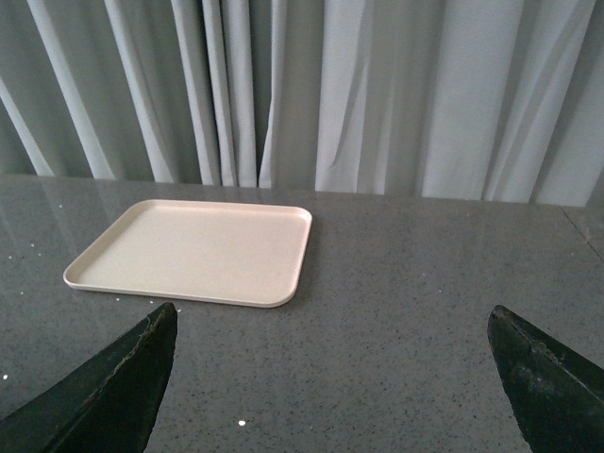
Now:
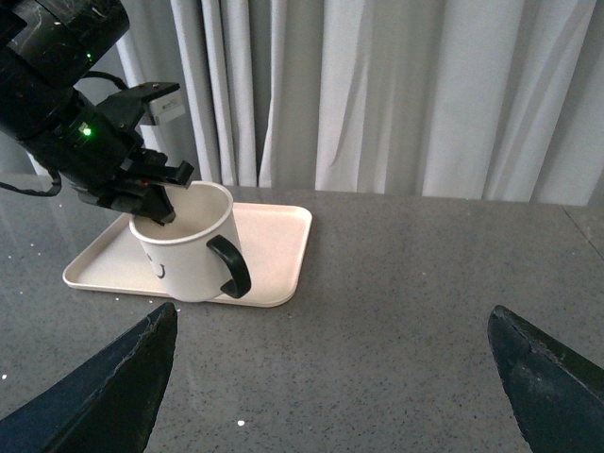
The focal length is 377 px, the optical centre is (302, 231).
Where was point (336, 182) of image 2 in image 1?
[336, 183]
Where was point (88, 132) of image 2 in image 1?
moved
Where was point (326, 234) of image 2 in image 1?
[326, 235]
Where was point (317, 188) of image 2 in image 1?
[317, 189]
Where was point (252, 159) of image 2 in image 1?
[252, 159]
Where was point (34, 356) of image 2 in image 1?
[35, 356]
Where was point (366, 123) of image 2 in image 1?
[366, 124]
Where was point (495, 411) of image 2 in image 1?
[495, 411]
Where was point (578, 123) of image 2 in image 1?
[576, 124]
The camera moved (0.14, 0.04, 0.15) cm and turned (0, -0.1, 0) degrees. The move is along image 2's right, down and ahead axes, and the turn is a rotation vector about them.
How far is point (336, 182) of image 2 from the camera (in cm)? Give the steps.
In image 1: (336, 183)
Lens distortion: small
Corrected for the turn = (336, 183) rotated by (0, 0.1, 0) degrees = (337, 183)
Shift in x = 337 − 336 = 1 px, too small to triangulate
Estimated depth ≈ 66.9 cm
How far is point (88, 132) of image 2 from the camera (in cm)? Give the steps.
In image 1: it moved, so can't triangulate
Estimated depth ≈ 27.3 cm
